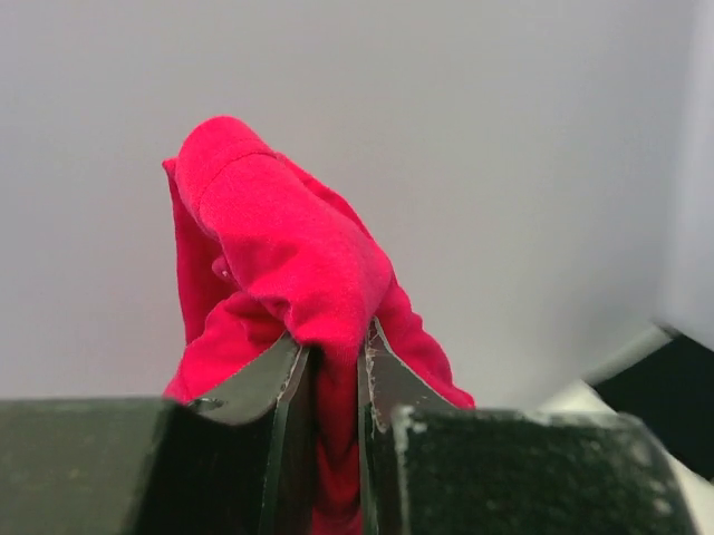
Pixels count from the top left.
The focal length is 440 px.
Q1. If I'm looking through this camera, how far away is the cloth at (290, 256)? In cm, please.
A1. about 13.8 centimetres

Q2. If I'm looking through this camera, how far away is the spot at (500, 350)? In cm, please.
A2. about 77.2 centimetres

Q3. If I'm looking through this camera, how far away is the spot at (39, 125)? In cm, please.
A3. about 38.5 centimetres

